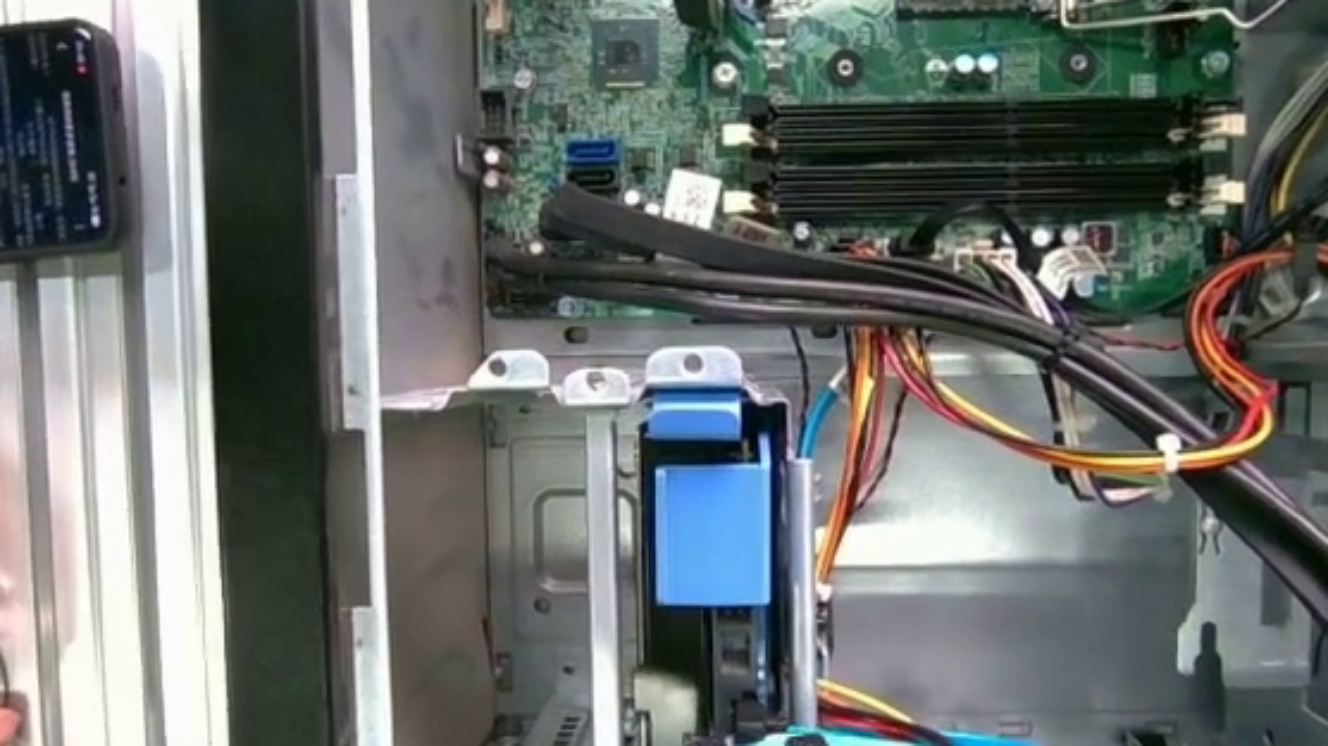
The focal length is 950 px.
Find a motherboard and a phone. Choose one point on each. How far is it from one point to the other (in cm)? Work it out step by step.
Motherboard: at (783, 34), depth: about 30.5 cm
Phone: at (29, 94), depth: about 32.2 cm
Difference across the image: about 25.9 cm
Depth difference = 32.2 - 30.5 = 1.7 cm
Total distance = sqrt(difference across the image^2 + depth difference^2) = sqrt(25.9^2 + 1.7^2) = 26.0 cm
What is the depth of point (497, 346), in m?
0.322
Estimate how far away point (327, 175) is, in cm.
16.3
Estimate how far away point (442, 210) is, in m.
0.282
